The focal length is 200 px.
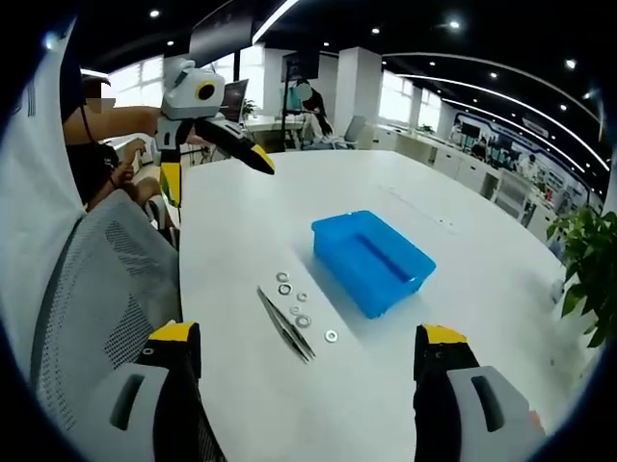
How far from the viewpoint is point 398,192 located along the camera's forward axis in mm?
591

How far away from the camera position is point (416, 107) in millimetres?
4555

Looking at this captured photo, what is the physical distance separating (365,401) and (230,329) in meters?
0.17

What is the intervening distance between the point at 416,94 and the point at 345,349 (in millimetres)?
6707

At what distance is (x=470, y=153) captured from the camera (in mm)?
3380

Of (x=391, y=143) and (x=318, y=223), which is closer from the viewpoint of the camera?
(x=318, y=223)

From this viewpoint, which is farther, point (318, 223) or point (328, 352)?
point (318, 223)

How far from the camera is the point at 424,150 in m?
2.76

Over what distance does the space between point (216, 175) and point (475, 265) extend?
0.78m

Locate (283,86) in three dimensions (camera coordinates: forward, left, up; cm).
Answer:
(169.3, 27.5, 155.4)

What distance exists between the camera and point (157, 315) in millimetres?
215

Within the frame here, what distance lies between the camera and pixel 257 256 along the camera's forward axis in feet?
1.05

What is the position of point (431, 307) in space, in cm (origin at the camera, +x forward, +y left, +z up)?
(25.4, -18.2, -10.9)

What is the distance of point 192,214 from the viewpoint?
411mm

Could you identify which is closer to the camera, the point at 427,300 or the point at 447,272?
the point at 427,300

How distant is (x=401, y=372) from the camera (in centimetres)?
17.9

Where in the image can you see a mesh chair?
(88, 290)

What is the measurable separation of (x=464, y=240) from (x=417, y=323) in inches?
12.44
